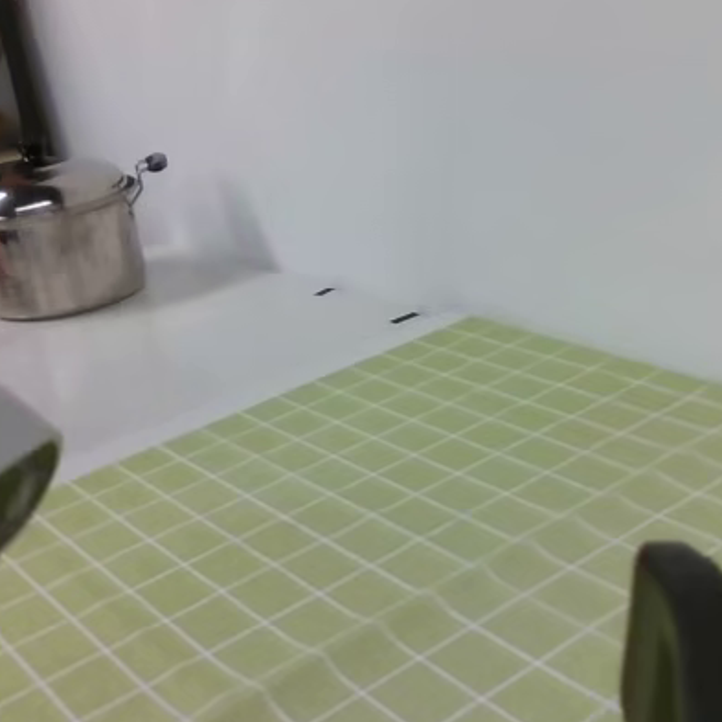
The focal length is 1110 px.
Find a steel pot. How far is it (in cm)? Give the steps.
Pixel: (50, 234)
Opposite edges: (55, 164), (62, 315)
Apparent span = sqrt((62 - 55)^2 + (315 - 164)^2) = 151 px
Physical span: about 18.2 cm
Depth = focal length * physical span / apparent span = 1110 * 18.2 / 151 = 133.8 cm
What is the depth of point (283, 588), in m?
0.679
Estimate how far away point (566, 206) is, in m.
0.947
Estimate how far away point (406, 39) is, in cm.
103.8
